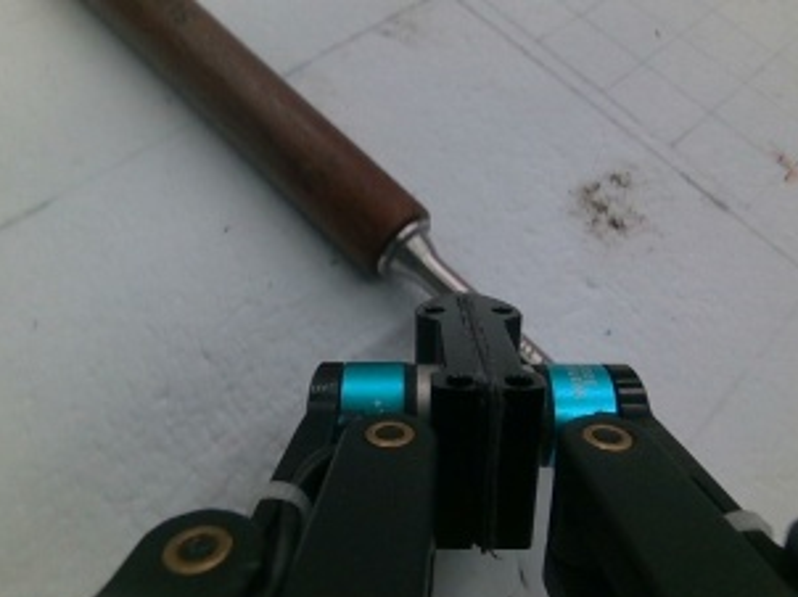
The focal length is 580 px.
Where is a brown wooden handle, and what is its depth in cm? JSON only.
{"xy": [347, 194], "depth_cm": 10.4}
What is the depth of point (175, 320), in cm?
11.0
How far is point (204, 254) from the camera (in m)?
0.12
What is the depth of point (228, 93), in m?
0.12
